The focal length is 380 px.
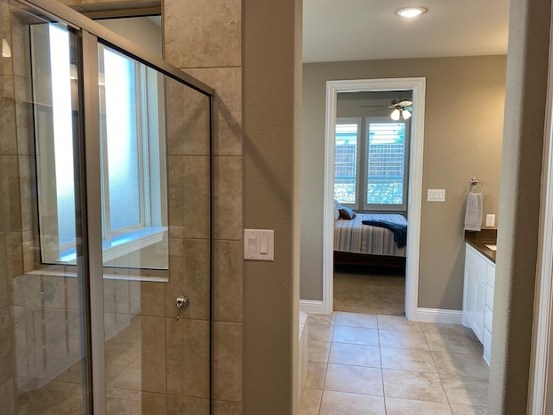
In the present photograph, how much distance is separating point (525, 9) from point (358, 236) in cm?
422

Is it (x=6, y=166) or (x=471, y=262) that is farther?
(x=471, y=262)

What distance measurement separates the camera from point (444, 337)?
11.7 feet

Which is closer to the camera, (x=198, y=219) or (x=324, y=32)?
(x=198, y=219)

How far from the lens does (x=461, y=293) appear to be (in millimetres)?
3858

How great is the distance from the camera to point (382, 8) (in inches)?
100

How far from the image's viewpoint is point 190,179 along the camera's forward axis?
4.95 ft

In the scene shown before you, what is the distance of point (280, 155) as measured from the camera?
4.70 ft

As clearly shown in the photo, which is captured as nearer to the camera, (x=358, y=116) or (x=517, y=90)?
(x=517, y=90)

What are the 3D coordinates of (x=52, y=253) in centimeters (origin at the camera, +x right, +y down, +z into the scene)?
(-79, 16, 133)

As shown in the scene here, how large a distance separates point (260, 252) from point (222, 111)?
57 centimetres

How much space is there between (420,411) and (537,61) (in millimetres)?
2149

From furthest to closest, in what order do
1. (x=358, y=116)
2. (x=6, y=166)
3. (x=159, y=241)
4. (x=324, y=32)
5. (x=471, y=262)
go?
(x=358, y=116) > (x=471, y=262) > (x=324, y=32) > (x=159, y=241) > (x=6, y=166)

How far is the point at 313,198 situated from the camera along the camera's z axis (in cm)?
404

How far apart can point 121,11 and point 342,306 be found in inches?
144

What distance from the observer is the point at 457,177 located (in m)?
3.75

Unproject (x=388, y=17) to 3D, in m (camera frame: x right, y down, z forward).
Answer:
(0.80, -1.36, 2.71)

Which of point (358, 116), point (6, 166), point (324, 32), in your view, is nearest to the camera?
point (6, 166)

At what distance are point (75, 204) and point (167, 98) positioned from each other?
620mm

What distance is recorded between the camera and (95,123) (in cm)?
93

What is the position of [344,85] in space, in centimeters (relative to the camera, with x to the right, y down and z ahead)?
(70, -125, 389)

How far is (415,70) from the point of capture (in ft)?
12.3

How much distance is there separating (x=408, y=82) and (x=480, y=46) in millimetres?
662
